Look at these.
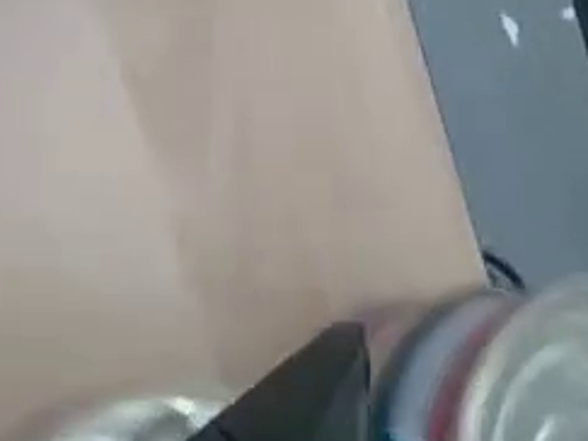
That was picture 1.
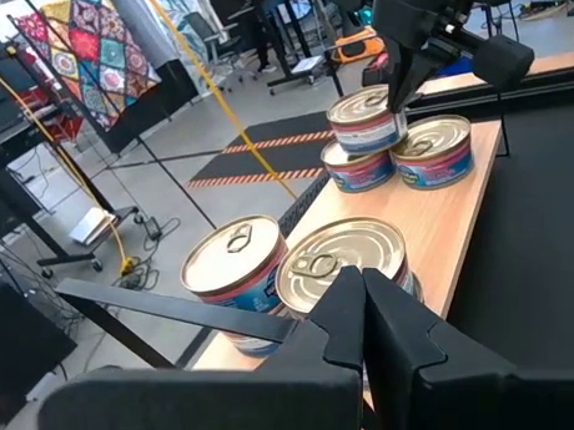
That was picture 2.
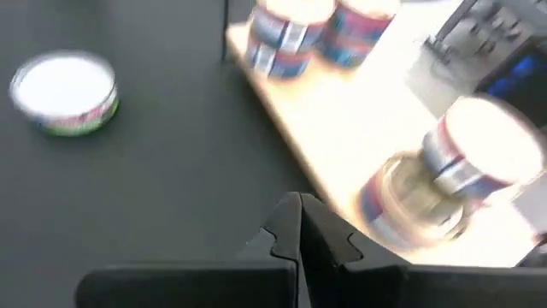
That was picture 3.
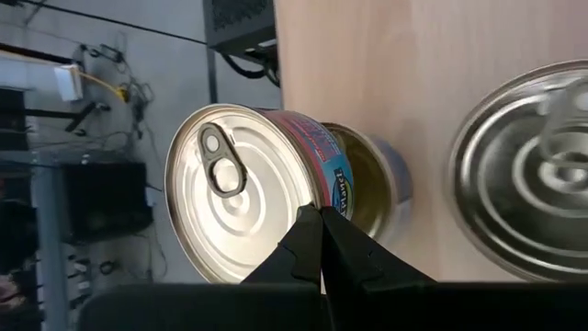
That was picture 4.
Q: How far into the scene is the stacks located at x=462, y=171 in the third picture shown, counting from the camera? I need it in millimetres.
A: 188
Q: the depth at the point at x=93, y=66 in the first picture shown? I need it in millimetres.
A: 219
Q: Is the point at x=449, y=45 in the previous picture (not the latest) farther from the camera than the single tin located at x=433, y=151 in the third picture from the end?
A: yep
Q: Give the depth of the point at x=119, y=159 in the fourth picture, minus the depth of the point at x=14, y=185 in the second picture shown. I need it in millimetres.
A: -794
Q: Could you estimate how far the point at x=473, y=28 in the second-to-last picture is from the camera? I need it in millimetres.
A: 2517
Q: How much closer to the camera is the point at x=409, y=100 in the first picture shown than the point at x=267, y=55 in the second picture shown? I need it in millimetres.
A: 4574
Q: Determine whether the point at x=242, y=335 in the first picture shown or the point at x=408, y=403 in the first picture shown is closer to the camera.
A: point at x=408, y=403 in the first picture shown
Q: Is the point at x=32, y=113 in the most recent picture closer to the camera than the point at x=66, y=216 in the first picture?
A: nope
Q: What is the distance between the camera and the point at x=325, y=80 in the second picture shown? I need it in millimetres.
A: 4047
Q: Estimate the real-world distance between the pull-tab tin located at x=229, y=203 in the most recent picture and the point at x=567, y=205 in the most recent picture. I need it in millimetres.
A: 131
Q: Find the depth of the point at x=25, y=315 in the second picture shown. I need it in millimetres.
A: 1995
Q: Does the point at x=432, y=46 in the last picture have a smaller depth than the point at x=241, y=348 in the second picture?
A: yep
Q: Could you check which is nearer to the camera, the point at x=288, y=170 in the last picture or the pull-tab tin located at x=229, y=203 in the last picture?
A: point at x=288, y=170 in the last picture
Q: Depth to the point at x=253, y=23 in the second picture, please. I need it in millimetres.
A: 4180
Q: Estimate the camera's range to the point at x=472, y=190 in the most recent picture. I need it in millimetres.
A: 125
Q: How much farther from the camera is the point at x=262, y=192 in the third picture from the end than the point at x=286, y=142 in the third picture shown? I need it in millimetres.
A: 2323
